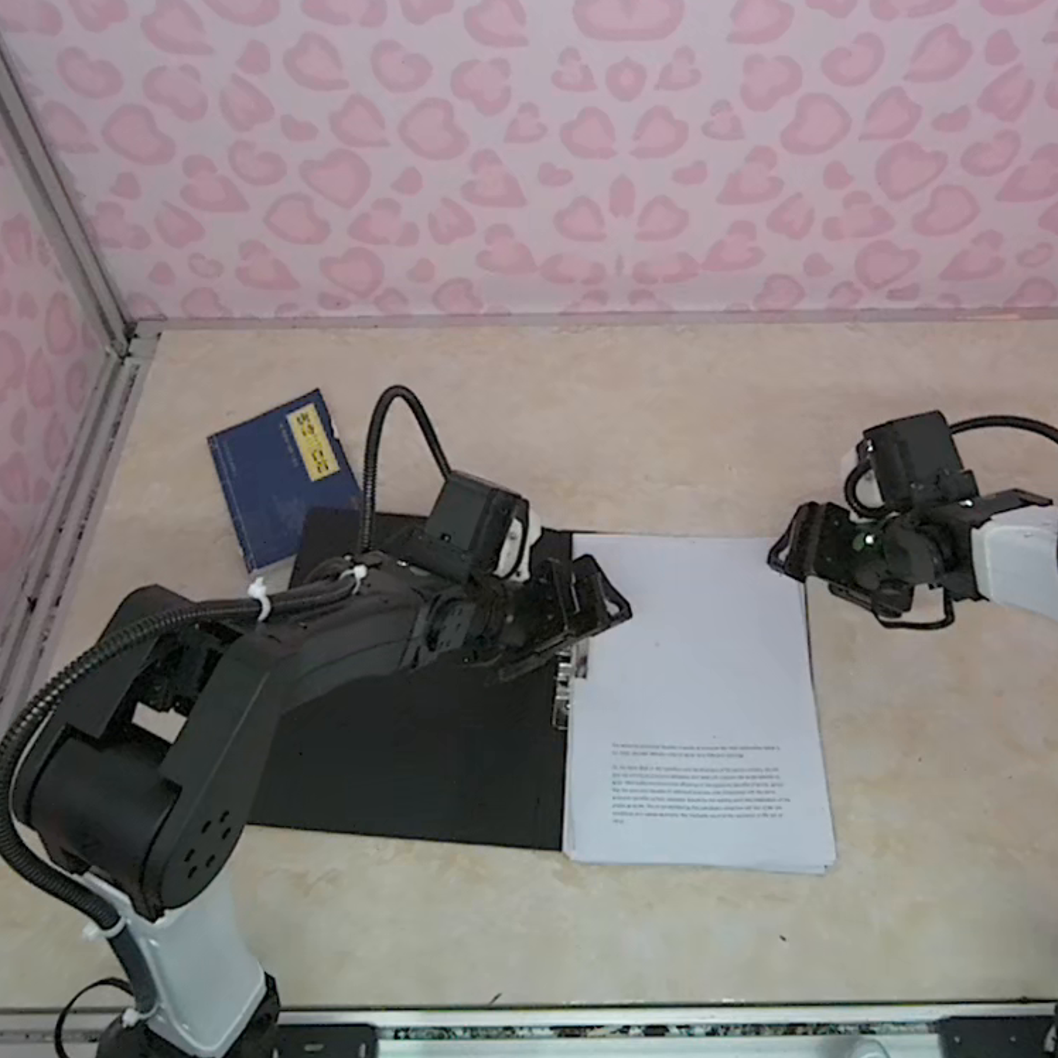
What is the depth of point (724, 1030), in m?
0.783
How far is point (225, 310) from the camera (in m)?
1.257
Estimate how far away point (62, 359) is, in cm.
117.2
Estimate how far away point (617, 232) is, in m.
1.177
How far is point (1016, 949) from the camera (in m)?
0.811
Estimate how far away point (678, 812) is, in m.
0.867
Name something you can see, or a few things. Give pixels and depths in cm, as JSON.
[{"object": "red folder black inside", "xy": [490, 763], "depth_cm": 89.2}]
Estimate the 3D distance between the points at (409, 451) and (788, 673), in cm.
44.6
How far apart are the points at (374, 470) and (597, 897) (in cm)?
38.1
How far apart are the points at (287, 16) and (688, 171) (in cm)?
42.5
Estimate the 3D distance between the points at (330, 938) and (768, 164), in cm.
82.9
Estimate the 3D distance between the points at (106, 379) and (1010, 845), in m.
1.059
